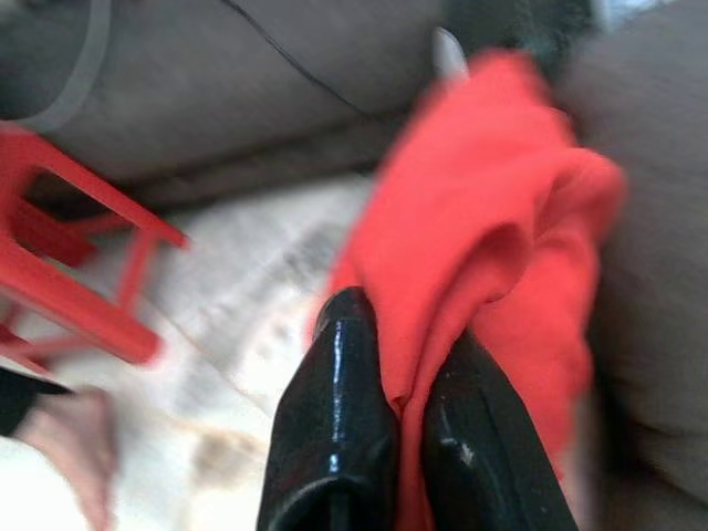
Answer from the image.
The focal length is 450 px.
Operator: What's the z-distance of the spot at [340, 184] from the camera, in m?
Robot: The spot at [340, 184] has a depth from the camera of 0.978 m.
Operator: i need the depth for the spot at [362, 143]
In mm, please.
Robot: The spot at [362, 143] lies at roughly 839 mm from the camera.
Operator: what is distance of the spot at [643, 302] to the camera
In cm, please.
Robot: The estimated depth of the spot at [643, 302] from the camera is 19.8 cm.
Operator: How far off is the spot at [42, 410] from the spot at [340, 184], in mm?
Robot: distance from the spot at [340, 184] to the spot at [42, 410] is roughly 675 mm
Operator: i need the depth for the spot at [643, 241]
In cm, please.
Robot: The spot at [643, 241] lies at roughly 19.8 cm from the camera.
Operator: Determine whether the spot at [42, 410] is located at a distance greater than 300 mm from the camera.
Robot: Yes.
